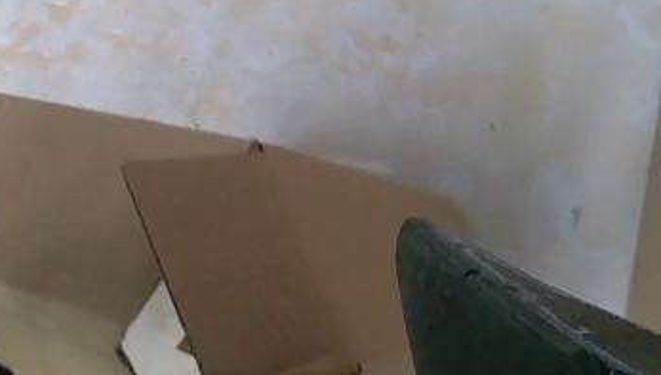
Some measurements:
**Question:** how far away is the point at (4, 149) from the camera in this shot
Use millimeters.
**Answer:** 194 mm.

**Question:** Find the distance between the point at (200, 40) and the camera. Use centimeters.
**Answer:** 38.3 cm.

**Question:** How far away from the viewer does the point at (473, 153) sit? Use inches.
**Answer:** 13.5 in.

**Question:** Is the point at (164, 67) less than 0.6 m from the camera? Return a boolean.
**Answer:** True

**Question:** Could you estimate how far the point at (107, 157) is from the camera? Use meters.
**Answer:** 0.184 m.

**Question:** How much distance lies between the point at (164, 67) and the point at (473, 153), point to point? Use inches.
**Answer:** 5.9 in.

